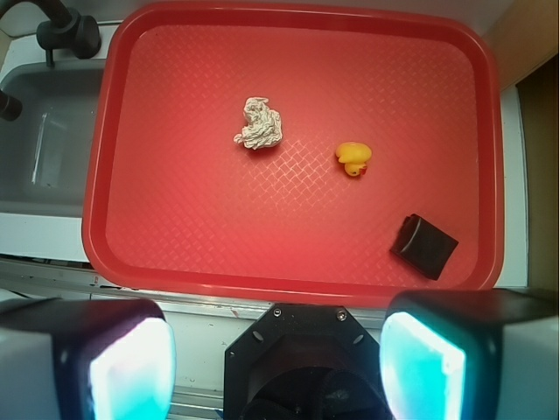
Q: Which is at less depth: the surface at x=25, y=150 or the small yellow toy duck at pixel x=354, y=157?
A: small yellow toy duck at pixel x=354, y=157
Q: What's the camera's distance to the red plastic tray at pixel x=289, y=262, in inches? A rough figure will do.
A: 11
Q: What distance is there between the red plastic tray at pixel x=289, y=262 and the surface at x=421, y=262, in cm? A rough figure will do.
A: 12
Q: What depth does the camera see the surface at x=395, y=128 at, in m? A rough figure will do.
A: 0.29
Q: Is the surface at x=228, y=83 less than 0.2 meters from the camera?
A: Nope.
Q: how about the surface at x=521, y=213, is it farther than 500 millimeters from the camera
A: Nope.
